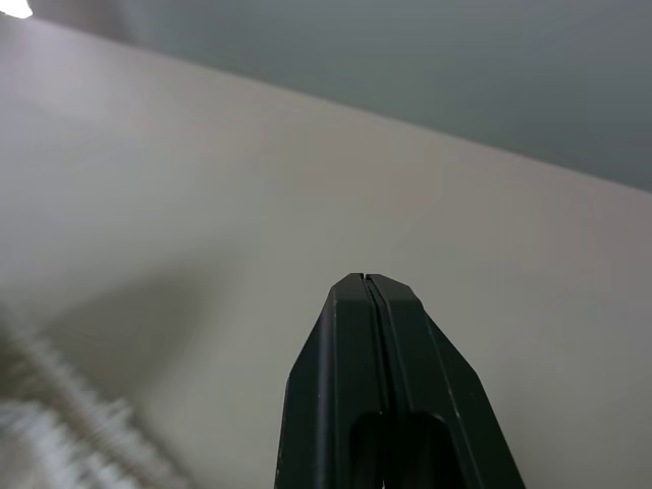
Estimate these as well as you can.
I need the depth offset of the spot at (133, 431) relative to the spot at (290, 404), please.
112 mm behind.
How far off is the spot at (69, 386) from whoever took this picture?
187 mm, roughly.
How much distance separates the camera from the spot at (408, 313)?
The spot at (408, 313) sits about 71 mm away.
